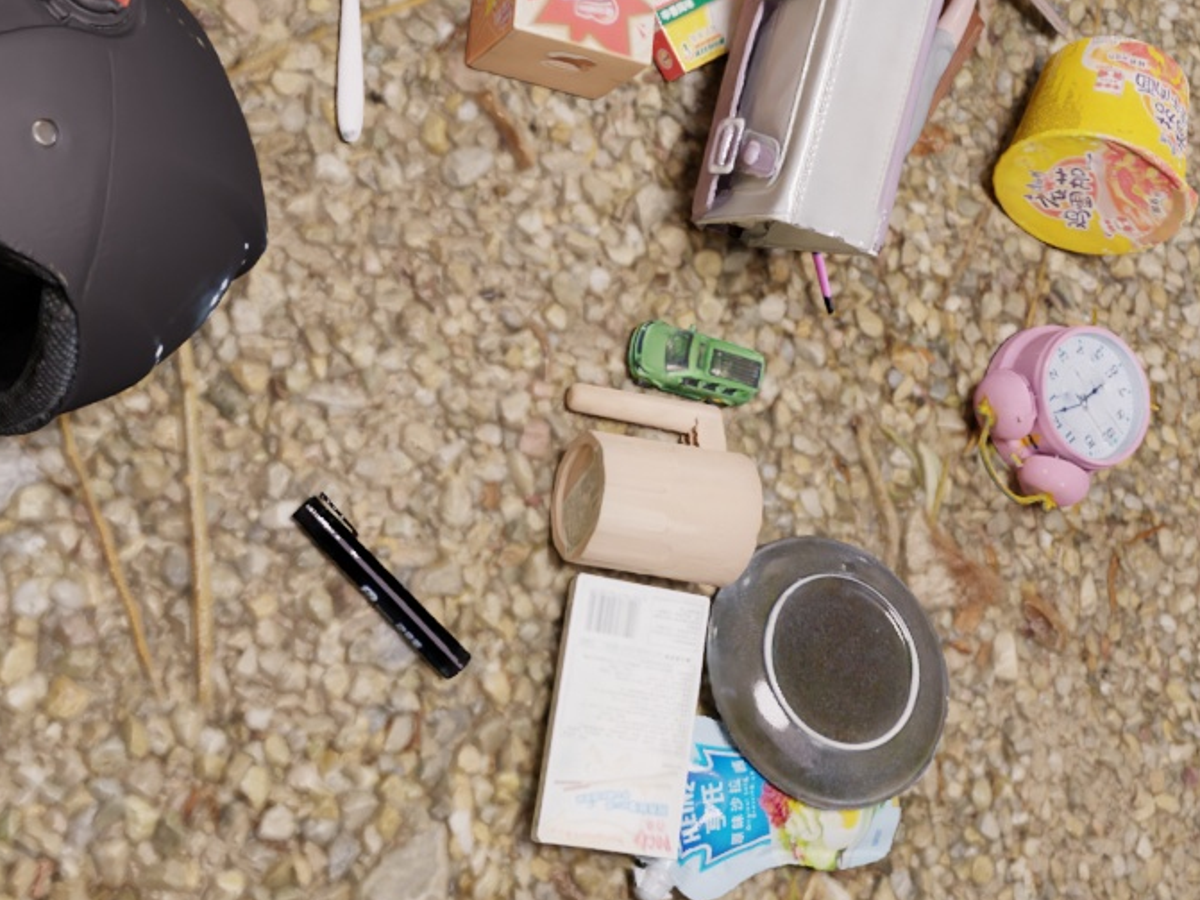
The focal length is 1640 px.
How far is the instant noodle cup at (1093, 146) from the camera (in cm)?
119.5
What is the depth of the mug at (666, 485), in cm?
100.0
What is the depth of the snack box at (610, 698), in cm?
97.4
